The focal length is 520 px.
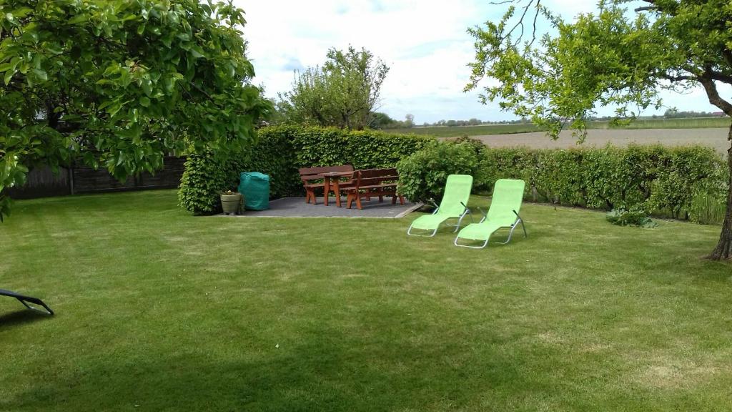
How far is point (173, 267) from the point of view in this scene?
23.9ft

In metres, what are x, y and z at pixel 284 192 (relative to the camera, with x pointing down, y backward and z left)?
(-0.43, -16.95, 2.66)

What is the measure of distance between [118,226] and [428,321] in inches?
340

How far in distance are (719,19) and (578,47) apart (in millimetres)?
1380

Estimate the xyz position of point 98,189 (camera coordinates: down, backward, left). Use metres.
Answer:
(-0.61, -19.88, 10.22)

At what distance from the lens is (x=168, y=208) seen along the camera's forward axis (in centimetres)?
1441

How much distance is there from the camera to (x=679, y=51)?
5.43 meters

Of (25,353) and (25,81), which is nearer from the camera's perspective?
(25,81)

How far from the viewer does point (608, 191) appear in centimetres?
1175

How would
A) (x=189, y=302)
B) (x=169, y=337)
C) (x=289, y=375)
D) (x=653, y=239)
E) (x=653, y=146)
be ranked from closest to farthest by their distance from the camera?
1. (x=289, y=375)
2. (x=169, y=337)
3. (x=189, y=302)
4. (x=653, y=239)
5. (x=653, y=146)

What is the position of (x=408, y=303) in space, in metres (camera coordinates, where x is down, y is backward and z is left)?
(1.04, -5.55, -0.45)

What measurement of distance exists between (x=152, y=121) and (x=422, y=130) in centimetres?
2095

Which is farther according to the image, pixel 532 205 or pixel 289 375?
pixel 532 205

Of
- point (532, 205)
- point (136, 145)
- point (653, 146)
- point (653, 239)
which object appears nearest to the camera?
point (136, 145)

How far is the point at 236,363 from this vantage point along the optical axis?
13.5 feet

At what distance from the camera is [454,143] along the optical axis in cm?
1257

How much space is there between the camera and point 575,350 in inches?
166

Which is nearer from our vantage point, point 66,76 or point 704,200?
point 66,76

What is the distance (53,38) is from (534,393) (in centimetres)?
342

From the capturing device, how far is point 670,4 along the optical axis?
19.2 ft

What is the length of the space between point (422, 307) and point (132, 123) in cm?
387

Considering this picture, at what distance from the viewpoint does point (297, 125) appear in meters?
17.5

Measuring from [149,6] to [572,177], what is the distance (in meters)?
12.0
